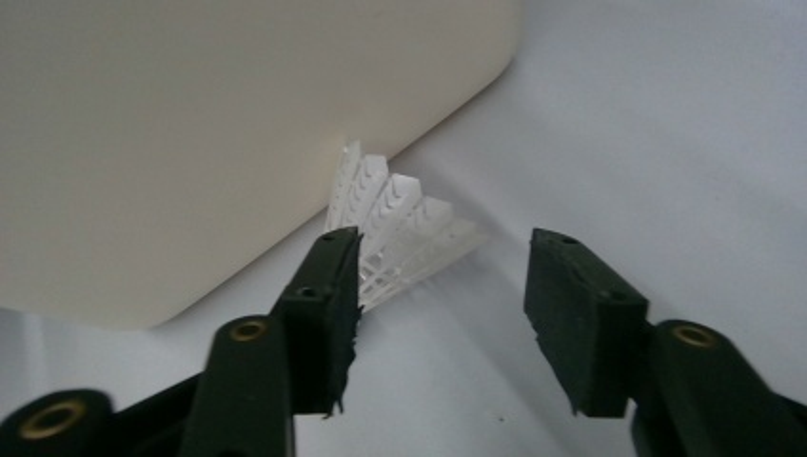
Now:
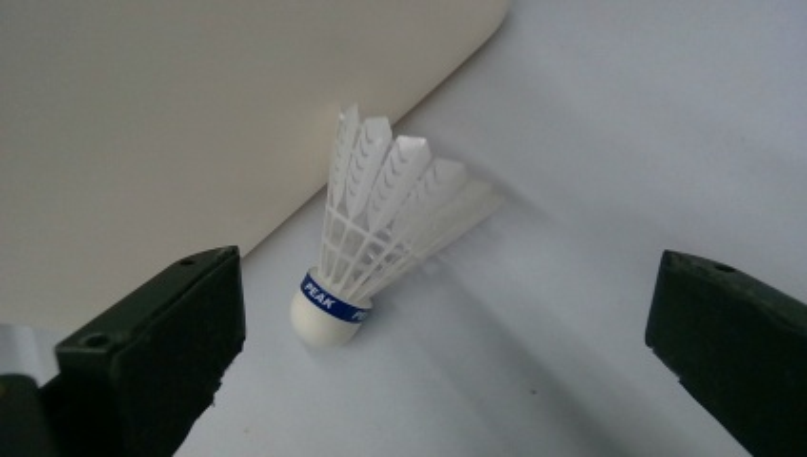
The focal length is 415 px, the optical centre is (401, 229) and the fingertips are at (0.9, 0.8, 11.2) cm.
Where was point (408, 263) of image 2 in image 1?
[396, 288]
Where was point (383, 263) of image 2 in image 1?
[373, 285]
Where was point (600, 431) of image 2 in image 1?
out of view
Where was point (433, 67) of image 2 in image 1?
[435, 107]
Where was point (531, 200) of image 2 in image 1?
[516, 238]
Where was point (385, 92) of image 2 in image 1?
[387, 128]
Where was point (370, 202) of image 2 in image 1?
[364, 230]
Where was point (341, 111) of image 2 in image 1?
[345, 144]
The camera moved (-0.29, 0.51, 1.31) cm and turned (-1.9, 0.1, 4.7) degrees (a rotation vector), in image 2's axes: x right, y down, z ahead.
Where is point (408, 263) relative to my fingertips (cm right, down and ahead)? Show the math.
Same point in image 1: (396, 288)
Lens distortion: small
With the camera's turn undone = (396, 288) rotated by (1.9, -0.1, -4.7) degrees = (400, 274)
Disparity in y = 274 − 263 = 11 px
Pixels from centre = 274 − 229 = 45 px
Depth = (focal length × move down − pixels from centre × move ahead) / disparity = (415 × 0.51 − 45 × 1.31) / 11 = (211.65 − 58.95) / 11 = 152.7 / 11 = 13.9 cm
Right of the camera = (x − centre x) × depth / focal length = (408 − 401) × 13.9 / 415 = 0.2 cm
Down from the camera = (y − centre y) × depth / focal length = (263 − 229) × 13.9 / 415 = 1.1 cm
From the fingertips = (right, down, depth) − fingertips = (0.2, 1.1, 13.9) − (0.9, 0.8, 11.2) = (-0.7, 0.3, 2.7) cm
Between the fingers? no
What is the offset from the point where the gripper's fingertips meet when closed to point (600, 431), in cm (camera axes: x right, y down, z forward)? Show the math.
Same point in image 1: out of view, so can't triangulate
Depth ≈ 12.4 cm
Right of the camera = (x − centre x) × depth / focal length = (600 − 401) × 12.4 / 415 = 5.9 cm
Down from the camera = (y − centre y) × depth / focal length = (431 − 229) × 12.4 / 415 = 6.0 cm
From the fingertips = (right, down, depth) − fingertips = (5.9, 6.0, 12.4) − (0.9, 0.8, 11.2) = (5.0, 5.2, 1.2) cm
Between the fingers? no
